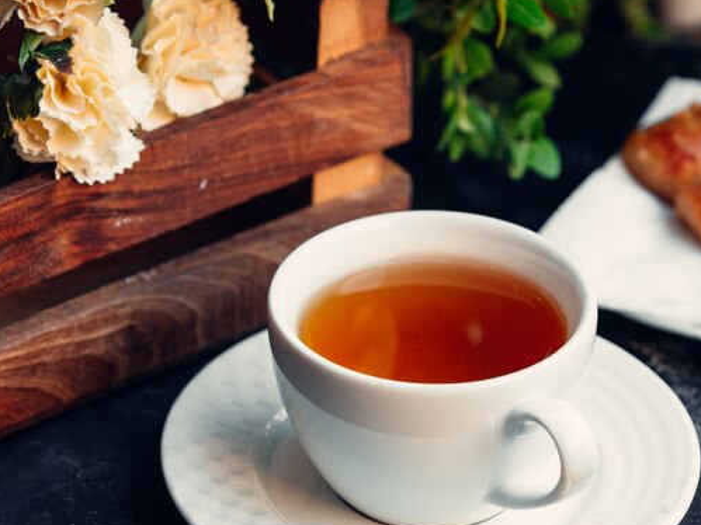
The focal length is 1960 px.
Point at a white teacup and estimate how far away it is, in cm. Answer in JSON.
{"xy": [437, 421], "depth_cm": 52.0}
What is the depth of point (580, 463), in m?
0.52
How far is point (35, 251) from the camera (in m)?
0.59
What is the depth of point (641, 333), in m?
0.67
